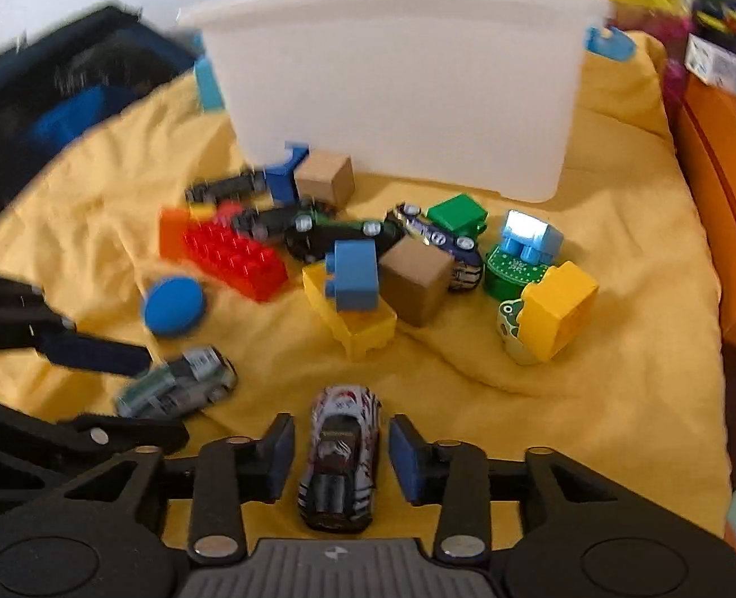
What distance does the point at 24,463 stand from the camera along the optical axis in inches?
3.40

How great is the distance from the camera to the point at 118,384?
0.19 metres

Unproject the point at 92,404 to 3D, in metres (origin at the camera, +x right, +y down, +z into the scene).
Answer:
(-0.144, 0.054, 0.181)

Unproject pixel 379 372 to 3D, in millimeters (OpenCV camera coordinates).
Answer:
(5, 33, 189)

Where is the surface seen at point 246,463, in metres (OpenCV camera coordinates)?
(-0.029, 0.039, 0.092)

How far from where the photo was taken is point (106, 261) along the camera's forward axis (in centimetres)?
24.9

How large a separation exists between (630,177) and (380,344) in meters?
0.25

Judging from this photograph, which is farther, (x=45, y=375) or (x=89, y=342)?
(x=45, y=375)

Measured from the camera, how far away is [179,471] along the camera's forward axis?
81 millimetres

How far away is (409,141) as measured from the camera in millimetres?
254

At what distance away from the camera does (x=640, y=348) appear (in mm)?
184

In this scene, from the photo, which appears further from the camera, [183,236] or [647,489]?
[183,236]

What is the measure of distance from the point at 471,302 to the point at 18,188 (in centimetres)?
73.2

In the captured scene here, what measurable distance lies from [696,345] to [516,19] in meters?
0.20

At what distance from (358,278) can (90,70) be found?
1094 millimetres

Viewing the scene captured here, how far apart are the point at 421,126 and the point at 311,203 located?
8.4cm

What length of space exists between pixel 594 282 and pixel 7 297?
255mm

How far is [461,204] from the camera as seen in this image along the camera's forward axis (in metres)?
0.23

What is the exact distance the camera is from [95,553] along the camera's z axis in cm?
4.3

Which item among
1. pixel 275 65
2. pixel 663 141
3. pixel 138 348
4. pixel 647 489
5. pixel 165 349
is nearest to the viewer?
pixel 647 489

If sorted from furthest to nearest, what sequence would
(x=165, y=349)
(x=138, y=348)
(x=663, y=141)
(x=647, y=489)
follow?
(x=663, y=141) → (x=165, y=349) → (x=138, y=348) → (x=647, y=489)

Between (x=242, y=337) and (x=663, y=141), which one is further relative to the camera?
(x=663, y=141)

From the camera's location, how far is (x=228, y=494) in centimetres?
6.9
